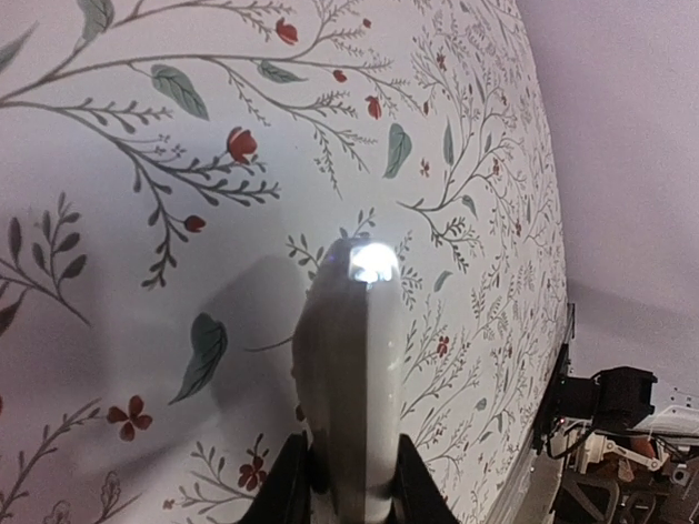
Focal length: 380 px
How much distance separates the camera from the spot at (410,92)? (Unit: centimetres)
Approximately 19.1 cm
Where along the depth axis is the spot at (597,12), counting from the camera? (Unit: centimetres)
Approximately 41.5 cm
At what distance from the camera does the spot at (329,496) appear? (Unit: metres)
Approximately 0.071 m
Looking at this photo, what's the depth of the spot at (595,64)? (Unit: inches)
Approximately 17.9 in
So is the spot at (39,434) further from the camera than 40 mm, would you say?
Yes
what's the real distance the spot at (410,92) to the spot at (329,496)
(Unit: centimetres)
Approximately 19.0 cm
